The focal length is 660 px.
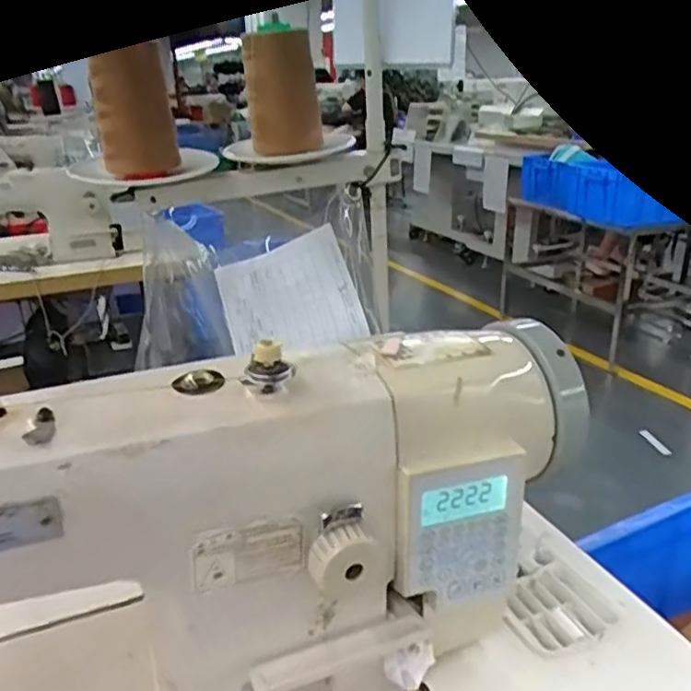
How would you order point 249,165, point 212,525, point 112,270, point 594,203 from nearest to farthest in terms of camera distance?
point 212,525 → point 249,165 → point 112,270 → point 594,203

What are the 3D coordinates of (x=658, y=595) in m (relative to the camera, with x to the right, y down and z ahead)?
(0.357, 0.286, 0.753)

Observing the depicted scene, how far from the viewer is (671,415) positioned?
6.954 ft

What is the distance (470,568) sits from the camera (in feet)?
1.373

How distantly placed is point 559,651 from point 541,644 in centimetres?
1.4

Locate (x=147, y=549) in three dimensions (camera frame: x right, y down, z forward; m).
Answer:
(-0.103, 0.106, 0.344)

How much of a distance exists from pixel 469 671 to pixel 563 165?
2312 millimetres

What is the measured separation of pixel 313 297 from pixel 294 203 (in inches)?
4.23

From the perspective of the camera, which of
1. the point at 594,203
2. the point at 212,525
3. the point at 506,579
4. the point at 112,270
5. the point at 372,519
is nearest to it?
the point at 212,525

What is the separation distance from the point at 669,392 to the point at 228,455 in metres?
2.222

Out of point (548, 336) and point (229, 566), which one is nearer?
point (229, 566)

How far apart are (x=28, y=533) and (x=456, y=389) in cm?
24.2

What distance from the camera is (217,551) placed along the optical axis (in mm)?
360

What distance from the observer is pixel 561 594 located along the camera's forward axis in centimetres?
51.7

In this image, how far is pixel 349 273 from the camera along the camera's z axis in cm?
68.6

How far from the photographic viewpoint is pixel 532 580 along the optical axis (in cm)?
52.7

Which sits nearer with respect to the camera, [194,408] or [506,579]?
[194,408]

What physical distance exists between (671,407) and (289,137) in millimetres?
1944

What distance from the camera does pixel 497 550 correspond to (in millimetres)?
421

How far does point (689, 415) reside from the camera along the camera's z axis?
6.916 feet

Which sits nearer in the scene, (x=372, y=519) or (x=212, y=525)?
(x=212, y=525)

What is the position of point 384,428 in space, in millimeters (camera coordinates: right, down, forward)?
(22, 48, 378)

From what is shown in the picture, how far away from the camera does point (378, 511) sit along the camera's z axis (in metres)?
0.388
